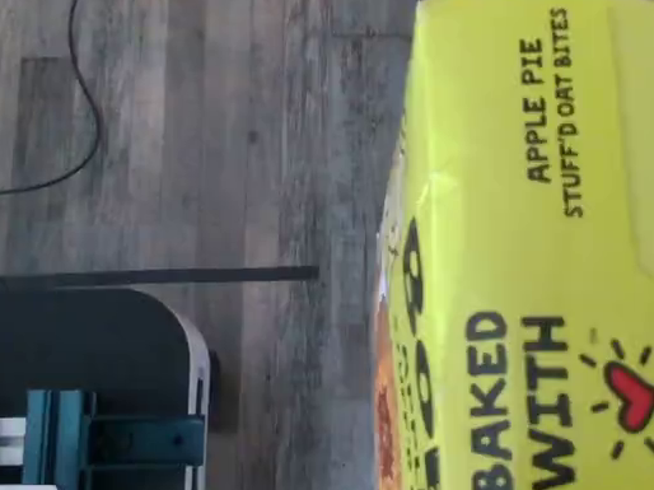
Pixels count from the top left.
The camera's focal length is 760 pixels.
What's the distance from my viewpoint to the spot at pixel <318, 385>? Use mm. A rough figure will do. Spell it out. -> One thousand eighteen millimetres
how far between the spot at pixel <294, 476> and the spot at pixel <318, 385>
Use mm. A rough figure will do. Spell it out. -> One hundred twenty-one millimetres
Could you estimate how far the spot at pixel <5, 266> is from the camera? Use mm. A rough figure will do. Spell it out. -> One thousand seventy-one millimetres
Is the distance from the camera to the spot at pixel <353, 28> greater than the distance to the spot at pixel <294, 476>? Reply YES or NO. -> YES
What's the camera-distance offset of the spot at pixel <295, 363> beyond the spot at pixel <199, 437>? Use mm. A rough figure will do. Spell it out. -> Three hundred sixty-eight millimetres
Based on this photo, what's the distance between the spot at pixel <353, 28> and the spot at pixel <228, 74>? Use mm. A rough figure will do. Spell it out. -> One hundred ninety-five millimetres
